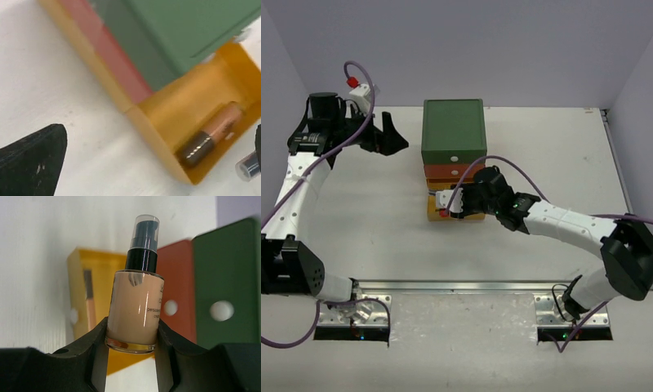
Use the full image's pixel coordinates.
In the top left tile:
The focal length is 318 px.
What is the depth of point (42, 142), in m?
0.125
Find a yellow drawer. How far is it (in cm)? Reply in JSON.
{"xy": [178, 103], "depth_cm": 46.0}
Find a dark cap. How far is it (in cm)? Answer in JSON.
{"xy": [197, 149], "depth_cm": 42.9}
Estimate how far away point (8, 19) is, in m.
0.401
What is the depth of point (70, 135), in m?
0.400
